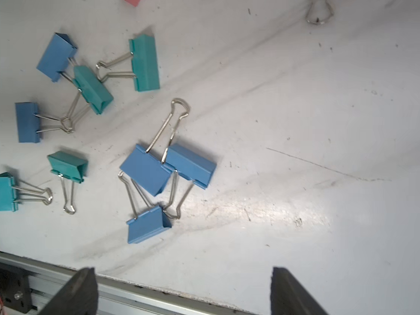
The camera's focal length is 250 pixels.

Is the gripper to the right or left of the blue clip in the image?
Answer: right
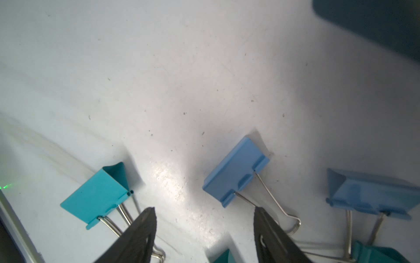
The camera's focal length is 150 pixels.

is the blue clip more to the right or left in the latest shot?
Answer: left
